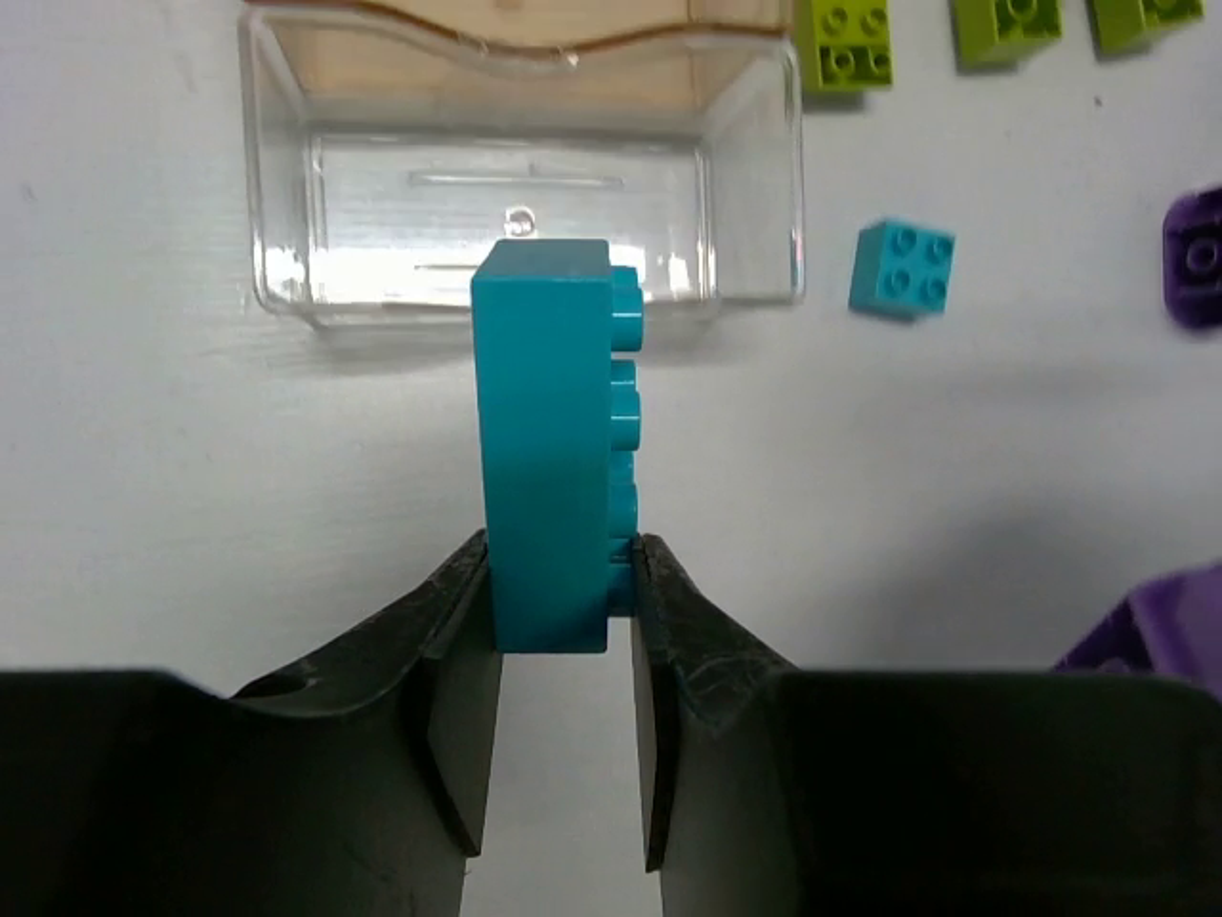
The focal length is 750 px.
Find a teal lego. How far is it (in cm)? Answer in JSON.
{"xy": [554, 310], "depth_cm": 10.5}
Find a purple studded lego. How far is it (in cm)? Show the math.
Pixel: (1186, 256)
Endpoints: (1192, 195), (1192, 329)
Size in pixels = 329 − 195 = 134 px
Real size ≈ 5.9 cm
Depth = focal length × real size ÷ size in pixels = 750 × 5.9 ÷ 134 = 33.0 cm
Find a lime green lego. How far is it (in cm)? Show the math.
Pixel: (990, 42)
Endpoints: (957, 33), (1060, 33)
Size in pixels = 1060 − 957 = 103 px
Real size ≈ 3.9 cm
Depth = focal length × real size ÷ size in pixels = 750 × 3.9 ÷ 103 = 28.4 cm
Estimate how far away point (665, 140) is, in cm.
28.6
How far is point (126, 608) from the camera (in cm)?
25.6
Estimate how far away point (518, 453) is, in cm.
11.4
